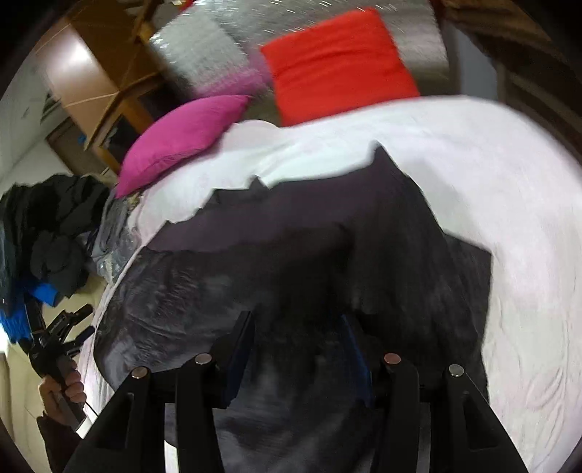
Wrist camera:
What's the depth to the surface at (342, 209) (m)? The camera is 0.174 m from the surface at (342, 209).
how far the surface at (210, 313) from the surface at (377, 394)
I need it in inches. Roughly 4.9 in.
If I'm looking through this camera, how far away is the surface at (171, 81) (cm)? Roughly 59.8 cm.
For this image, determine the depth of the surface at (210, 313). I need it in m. Depth: 0.150 m.
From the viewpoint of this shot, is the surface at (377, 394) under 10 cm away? yes
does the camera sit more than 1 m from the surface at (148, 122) no
